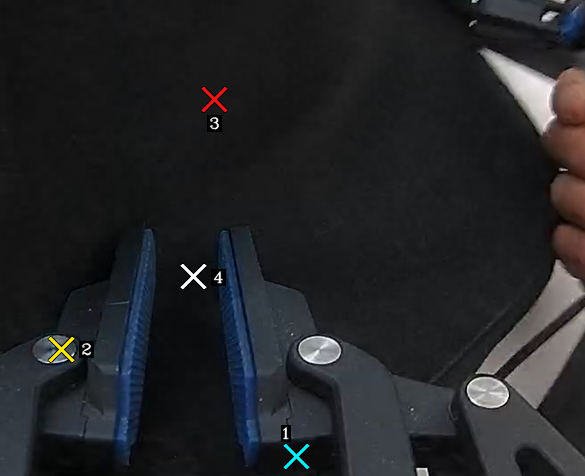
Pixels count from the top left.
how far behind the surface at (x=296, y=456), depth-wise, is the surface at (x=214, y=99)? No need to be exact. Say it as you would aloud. Six centimetres
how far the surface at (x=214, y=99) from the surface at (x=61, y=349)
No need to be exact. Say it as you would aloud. Eight centimetres
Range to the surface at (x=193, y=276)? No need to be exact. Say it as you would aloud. Thirteen centimetres
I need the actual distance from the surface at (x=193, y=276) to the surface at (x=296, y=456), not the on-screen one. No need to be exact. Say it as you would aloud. Seven centimetres
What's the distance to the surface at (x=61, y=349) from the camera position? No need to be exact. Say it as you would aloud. Eight centimetres
